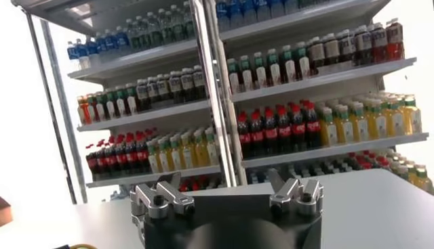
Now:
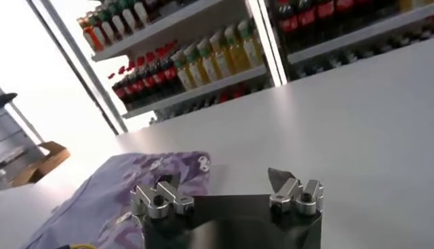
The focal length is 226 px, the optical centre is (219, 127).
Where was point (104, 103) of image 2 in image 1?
[72, 168]
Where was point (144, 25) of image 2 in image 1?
[131, 113]
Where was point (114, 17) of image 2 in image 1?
[108, 102]
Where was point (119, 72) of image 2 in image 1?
[98, 145]
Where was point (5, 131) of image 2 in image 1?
out of view
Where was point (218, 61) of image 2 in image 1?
[185, 154]
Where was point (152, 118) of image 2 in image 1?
[115, 192]
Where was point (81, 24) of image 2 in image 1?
[79, 100]
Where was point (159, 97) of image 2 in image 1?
[126, 173]
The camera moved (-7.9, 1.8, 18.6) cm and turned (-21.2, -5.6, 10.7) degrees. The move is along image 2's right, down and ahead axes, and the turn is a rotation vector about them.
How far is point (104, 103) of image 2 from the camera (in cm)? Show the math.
Same point in image 1: (72, 168)
Lens distortion: small
Without the rotation = (72, 168) rotated by (21.2, 5.6, -10.7) degrees = (106, 107)
Shift in y = 107 − 103 = 4 px, too small to triangulate
Estimated depth ≈ 211.0 cm
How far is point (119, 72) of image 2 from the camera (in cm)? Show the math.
Same point in image 1: (98, 145)
Lens distortion: small
Without the rotation = (98, 145) rotated by (21.2, 5.6, -10.7) degrees = (120, 81)
Shift in y = 81 − 72 = 9 px, too small to triangulate
Estimated depth ≈ 125.7 cm
